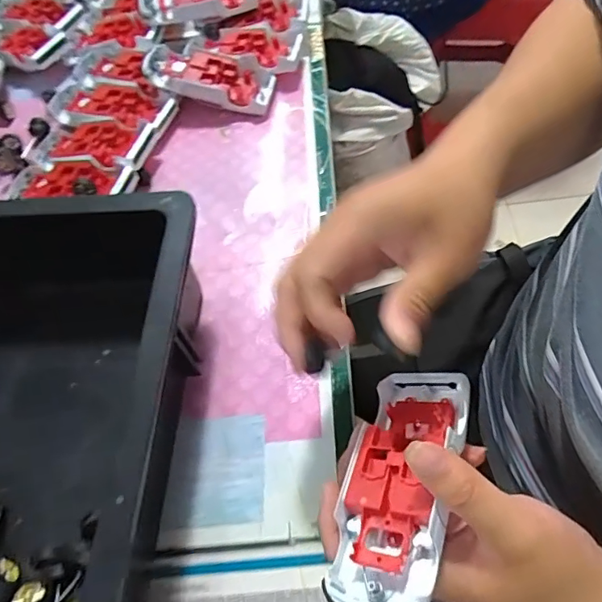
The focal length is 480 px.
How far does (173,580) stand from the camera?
1.021 feet

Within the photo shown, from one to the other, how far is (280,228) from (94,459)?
0.227 metres

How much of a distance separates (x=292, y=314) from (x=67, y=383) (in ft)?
0.705

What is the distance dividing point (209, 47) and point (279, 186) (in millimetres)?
195

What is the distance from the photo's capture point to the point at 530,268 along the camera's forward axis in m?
0.486

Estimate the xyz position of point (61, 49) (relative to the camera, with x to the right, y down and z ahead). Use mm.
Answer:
(-272, -288, 563)

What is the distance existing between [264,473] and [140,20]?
1.640 ft

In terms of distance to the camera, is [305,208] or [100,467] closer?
[100,467]

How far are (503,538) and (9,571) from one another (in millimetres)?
287

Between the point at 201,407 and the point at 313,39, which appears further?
the point at 313,39

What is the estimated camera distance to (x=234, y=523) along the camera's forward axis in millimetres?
322

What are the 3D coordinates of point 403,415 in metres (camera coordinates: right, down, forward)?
(0.061, 0.067, 0.285)

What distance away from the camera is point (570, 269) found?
0.308 metres

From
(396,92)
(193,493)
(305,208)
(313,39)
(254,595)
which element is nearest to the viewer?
(254,595)

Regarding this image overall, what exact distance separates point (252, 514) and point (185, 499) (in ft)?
0.152

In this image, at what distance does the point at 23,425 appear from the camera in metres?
0.371

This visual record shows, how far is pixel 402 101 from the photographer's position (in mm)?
961

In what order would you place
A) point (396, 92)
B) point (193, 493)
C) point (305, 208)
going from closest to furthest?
point (193, 493) < point (305, 208) < point (396, 92)

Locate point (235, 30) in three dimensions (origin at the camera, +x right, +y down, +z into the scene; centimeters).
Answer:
(-7.2, -30.1, 53.2)

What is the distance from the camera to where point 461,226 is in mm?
244

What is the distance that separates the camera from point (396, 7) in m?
0.975

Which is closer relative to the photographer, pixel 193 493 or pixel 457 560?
pixel 457 560

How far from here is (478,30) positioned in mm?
1177
